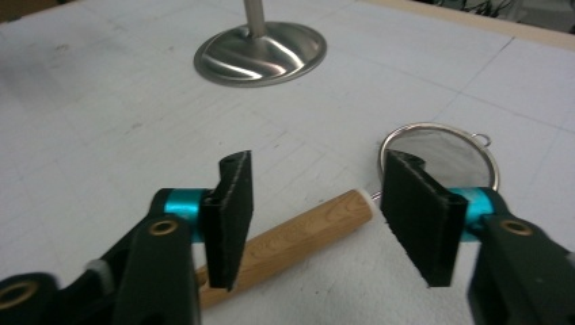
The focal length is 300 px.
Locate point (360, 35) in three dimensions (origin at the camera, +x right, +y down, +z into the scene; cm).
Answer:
(8.5, -14.7, 33.7)

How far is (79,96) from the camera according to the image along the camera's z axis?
29.8 centimetres

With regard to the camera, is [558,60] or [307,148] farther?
[558,60]

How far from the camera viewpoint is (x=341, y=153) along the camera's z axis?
8.48 inches

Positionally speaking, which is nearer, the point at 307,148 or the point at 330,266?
the point at 330,266

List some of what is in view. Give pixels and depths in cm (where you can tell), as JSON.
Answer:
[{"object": "mesh bowl", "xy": [445, 155]}, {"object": "handle", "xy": [299, 237], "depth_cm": 15.1}]

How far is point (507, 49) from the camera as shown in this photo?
0.960 feet

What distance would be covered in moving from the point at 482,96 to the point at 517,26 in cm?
15.4

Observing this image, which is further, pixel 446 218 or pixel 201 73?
pixel 201 73

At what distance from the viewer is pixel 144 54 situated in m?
0.35

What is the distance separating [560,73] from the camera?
10.10 inches

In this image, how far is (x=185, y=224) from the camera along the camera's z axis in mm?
67

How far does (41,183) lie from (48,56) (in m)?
0.24

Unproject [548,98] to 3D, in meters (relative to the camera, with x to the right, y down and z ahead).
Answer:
(0.211, -0.052, 0.235)

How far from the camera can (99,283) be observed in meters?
0.06

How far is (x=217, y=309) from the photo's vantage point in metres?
0.14

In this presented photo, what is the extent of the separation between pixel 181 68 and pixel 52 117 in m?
0.13

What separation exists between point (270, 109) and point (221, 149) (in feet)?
0.20
